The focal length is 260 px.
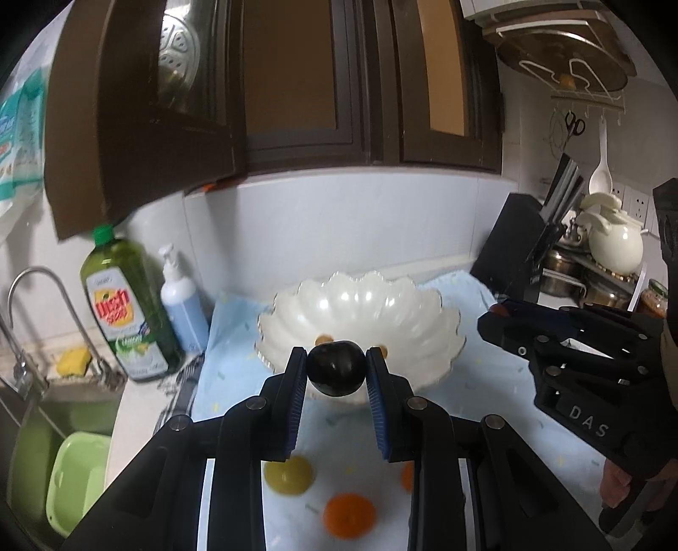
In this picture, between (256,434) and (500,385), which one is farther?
(500,385)

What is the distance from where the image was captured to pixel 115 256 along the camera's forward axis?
24.5 centimetres

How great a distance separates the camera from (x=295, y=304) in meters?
0.423

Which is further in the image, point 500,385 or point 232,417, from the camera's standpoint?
point 500,385

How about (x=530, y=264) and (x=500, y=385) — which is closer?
(x=500, y=385)

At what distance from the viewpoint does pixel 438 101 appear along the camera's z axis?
1.488 ft

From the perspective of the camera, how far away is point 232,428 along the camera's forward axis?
60mm

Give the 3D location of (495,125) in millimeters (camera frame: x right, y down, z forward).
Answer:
(438, -446, 510)

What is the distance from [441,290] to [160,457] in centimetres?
53.4

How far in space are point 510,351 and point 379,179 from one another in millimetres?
382

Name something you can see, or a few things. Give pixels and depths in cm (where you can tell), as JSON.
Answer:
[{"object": "sink tap", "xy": [65, 294]}, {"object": "light blue cloth", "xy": [487, 390], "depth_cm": 29.1}, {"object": "yellow-green round fruit", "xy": [289, 475], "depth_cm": 18.6}, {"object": "round orange fruit", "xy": [348, 515]}, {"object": "black knife block", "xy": [509, 242], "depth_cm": 43.7}, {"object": "blue pump bottle", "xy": [182, 297], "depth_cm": 33.3}]

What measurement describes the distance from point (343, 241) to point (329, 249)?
30mm

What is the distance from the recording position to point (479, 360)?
34.4 cm

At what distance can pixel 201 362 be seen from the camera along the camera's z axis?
361 mm

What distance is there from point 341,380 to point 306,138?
20.61 inches

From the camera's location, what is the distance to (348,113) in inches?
18.97

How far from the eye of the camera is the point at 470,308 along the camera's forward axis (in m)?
0.459

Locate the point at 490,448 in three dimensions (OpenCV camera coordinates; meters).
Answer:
(0.041, 0.043, 0.051)
